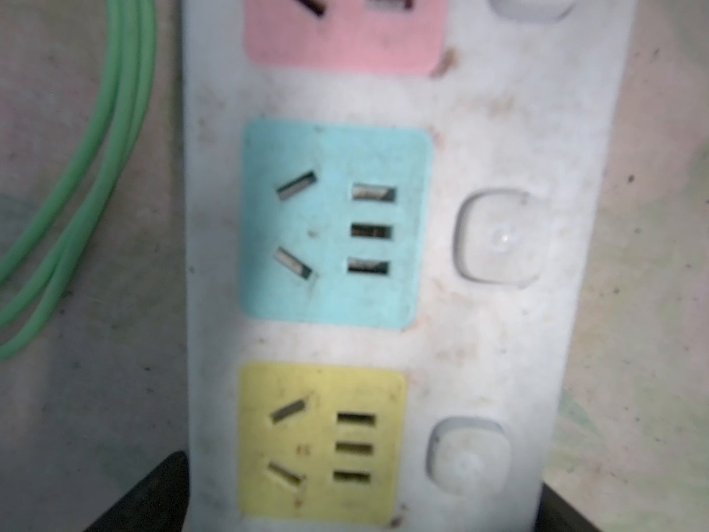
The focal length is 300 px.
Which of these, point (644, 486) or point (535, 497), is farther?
point (644, 486)

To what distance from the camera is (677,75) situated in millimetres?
88

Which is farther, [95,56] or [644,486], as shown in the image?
[644,486]

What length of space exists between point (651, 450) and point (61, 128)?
198 mm

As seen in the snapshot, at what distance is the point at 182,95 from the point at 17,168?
51mm

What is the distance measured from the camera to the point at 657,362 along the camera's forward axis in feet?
0.31

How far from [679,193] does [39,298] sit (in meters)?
0.19

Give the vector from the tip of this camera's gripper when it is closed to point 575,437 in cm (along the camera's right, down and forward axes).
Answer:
(7.7, -0.7, 0.7)

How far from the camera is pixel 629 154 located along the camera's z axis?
89mm

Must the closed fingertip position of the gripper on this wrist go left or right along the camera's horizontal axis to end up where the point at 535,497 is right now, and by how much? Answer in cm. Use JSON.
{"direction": "right", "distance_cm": 4.6}

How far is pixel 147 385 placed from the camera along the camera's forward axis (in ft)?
0.28

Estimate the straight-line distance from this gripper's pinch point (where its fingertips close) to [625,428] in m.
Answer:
0.09

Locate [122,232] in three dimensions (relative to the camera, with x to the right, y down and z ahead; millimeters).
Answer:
(-67, -9, 82)

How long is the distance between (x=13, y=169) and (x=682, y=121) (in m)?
0.18

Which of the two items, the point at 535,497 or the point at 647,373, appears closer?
the point at 535,497

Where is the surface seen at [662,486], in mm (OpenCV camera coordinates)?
(100, 67, 99)

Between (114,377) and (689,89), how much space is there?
17.8 centimetres

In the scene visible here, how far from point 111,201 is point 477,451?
110mm

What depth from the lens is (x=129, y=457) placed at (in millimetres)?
88

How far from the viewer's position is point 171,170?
8.2 centimetres

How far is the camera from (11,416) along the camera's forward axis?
0.08m

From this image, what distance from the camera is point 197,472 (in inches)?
2.33

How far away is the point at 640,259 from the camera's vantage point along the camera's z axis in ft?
0.30

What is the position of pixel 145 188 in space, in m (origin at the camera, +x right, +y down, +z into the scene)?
(-0.059, -0.020, 0.082)
